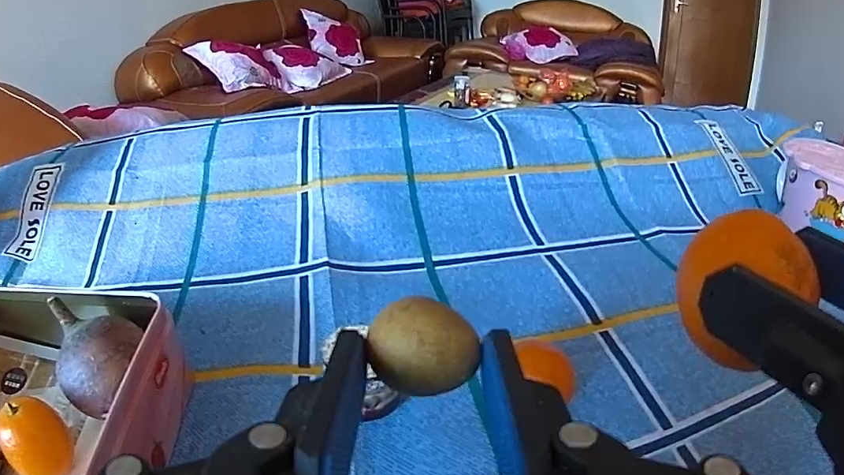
Input: What width must the gripper clear to close on the brownish-green round fruit at (x=423, y=345), in centimetres? Leave out the unit.
Output: 2.7
Input: How far from the camera would you say the kumquat at (x=33, y=438) is, in centimetres? Leave out the unit.
Output: 13.0
Input: If you measured from the camera, would the blue checked cloth at (x=357, y=235) or the open metal tin at (x=137, y=314) be closer?
Output: open metal tin
Input: In three-dimensional space, how far apart are the small orange fruit at (x=547, y=368) and the purple-brown fruit at (x=97, y=365), in centimetres? Leave out the unit.
Output: 18.8
